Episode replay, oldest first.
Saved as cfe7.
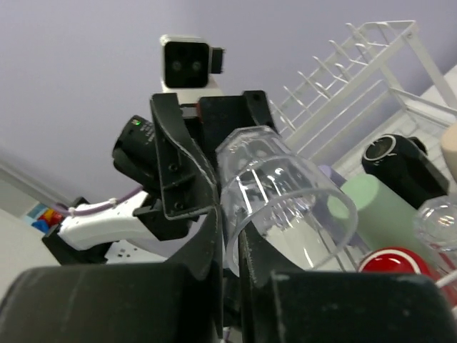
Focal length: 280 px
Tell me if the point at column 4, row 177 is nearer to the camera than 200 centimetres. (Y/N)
Y.
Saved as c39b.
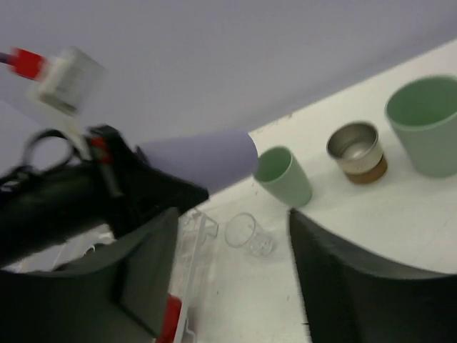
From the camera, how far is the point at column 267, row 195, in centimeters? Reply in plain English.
I'd say 58.3 centimetres.
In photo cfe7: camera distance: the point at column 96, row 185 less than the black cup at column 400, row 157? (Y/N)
N.
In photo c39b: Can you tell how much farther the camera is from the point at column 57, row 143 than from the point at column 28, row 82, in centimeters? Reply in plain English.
14.5 centimetres behind.
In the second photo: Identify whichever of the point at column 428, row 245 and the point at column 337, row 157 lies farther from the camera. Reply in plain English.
The point at column 337, row 157, it's more distant.
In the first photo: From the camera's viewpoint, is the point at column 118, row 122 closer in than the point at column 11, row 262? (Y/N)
Y.
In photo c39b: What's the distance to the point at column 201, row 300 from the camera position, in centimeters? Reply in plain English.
The depth is 53.4 centimetres.
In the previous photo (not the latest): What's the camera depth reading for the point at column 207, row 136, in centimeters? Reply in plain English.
It's about 22.8 centimetres away.
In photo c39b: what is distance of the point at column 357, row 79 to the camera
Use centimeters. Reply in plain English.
It's 63.8 centimetres away.
